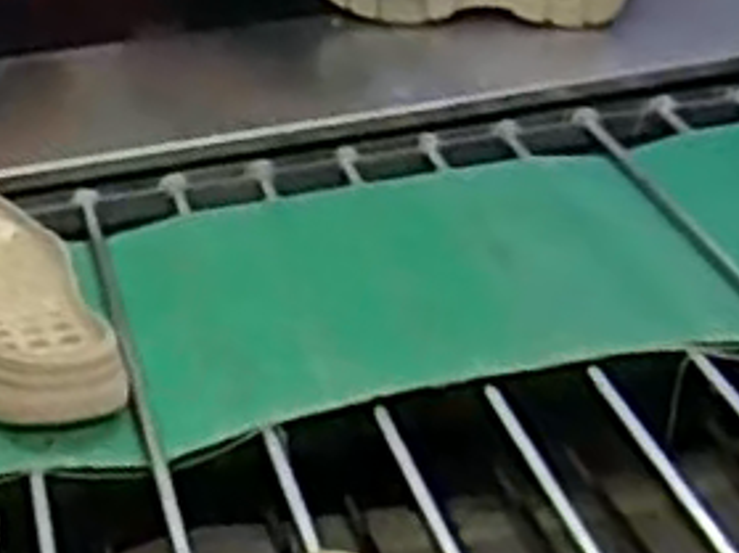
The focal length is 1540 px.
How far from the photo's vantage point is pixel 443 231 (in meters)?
1.126

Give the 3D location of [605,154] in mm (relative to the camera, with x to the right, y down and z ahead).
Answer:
(186, -96, 1222)

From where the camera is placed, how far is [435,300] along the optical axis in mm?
1042

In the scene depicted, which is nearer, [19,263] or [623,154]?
[19,263]

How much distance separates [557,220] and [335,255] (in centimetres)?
16.8

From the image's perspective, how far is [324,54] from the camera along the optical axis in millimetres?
1382

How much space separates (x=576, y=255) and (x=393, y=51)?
0.347 meters

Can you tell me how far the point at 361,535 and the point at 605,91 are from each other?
42.7cm

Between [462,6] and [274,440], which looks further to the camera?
[462,6]

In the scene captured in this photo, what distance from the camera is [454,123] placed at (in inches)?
49.48

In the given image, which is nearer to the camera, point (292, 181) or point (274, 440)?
point (274, 440)

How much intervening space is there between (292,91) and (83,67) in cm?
22.2

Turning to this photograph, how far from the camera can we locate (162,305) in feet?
3.459

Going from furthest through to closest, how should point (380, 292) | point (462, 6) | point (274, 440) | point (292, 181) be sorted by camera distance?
1. point (462, 6)
2. point (292, 181)
3. point (380, 292)
4. point (274, 440)

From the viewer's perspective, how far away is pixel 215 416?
934 mm

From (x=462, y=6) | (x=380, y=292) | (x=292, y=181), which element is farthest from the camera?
(x=462, y=6)

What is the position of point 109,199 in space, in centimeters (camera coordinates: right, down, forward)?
(-19.8, -5.8, 116.6)

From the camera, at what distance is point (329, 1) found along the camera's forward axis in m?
1.390

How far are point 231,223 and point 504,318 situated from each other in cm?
24.5

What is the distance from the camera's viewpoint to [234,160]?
3.994 feet

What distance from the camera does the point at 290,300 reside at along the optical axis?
1.055m

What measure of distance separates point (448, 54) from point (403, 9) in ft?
0.218

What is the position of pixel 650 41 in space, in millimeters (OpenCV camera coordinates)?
(243, -204, 1341)
